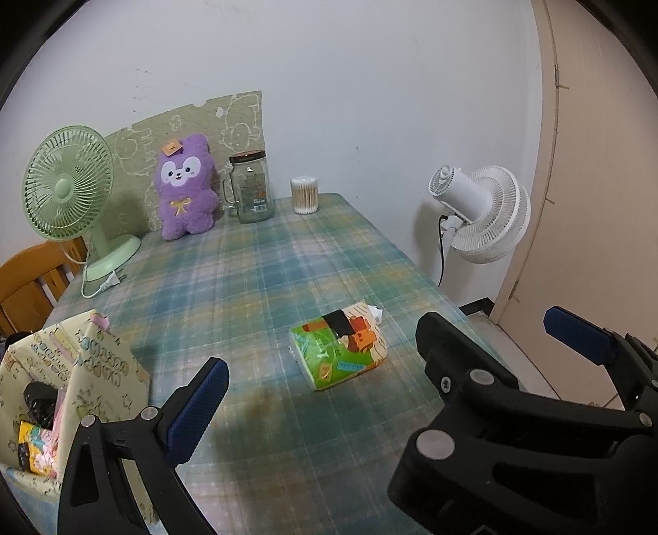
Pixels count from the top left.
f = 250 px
**Question:** Does the cotton swab tub seen at (304, 195) exceed the width that fits between gripper fingers opened to 100 mm? True or false?
**Answer:** false

**Question:** Considering only horizontal position, should the white floor fan be moved right or left to be centred in the frame?
**Answer:** left

**Question:** In the photo, does the cotton swab tub seen at (304, 195) lie right or left of the white floor fan?
**Answer:** left

**Question:** Quick one: in the image, is the purple plush bunny right of the cotton swab tub seen at (304, 195) or left of it?
**Answer:** left

